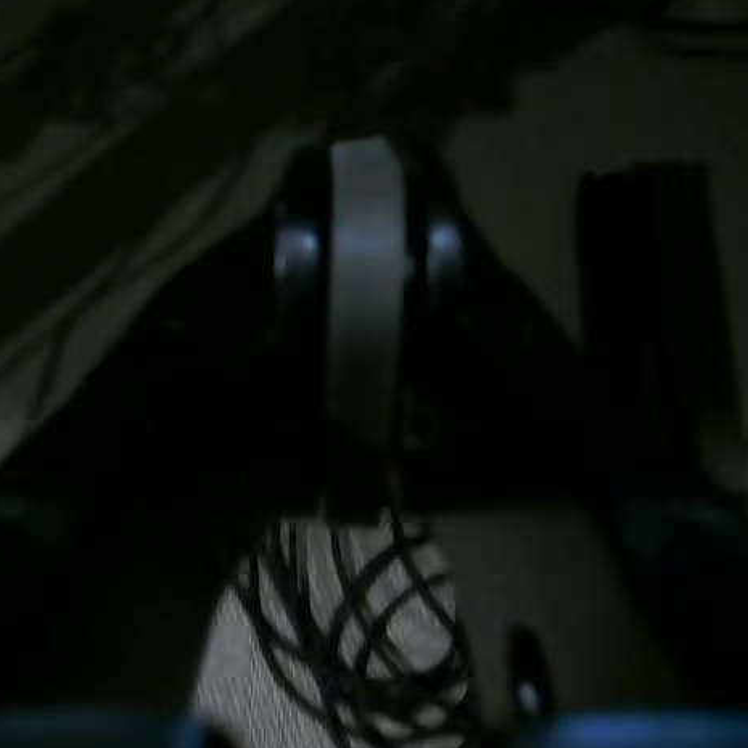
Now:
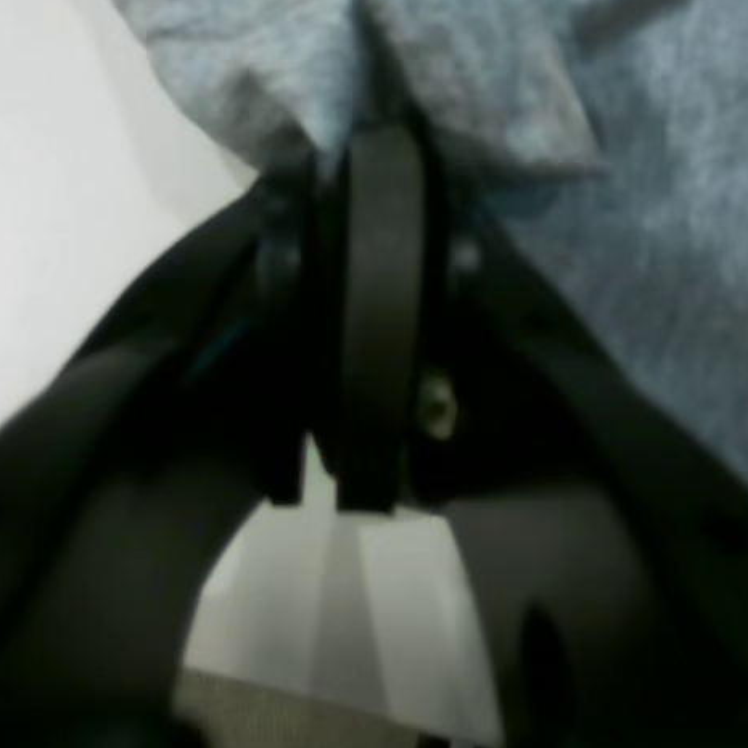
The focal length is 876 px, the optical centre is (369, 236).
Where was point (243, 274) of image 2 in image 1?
on the gripper
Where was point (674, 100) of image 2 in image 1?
out of view
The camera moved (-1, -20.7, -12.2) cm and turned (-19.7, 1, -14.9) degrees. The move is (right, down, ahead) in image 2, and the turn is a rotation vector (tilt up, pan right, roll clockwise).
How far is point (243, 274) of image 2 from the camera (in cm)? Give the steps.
Match in image 1: it moves with the camera, so can't triangulate
Depth ≈ 9.5 cm
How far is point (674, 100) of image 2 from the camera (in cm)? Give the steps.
Match in image 1: out of view, so can't triangulate
Depth ≈ 13.1 cm
